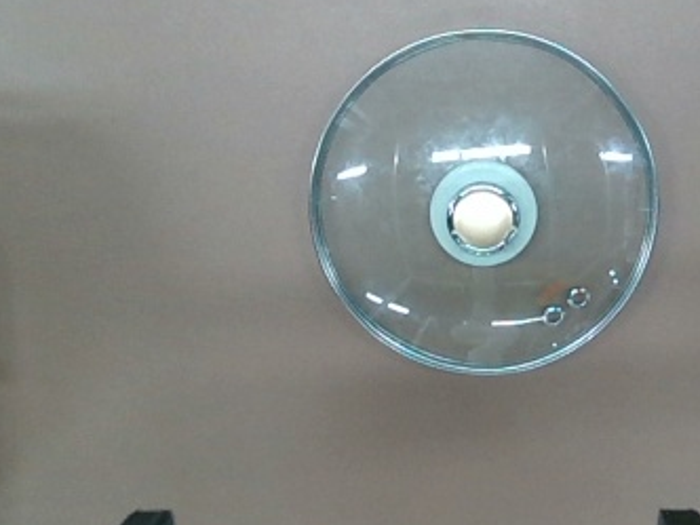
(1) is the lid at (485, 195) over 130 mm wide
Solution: Yes.
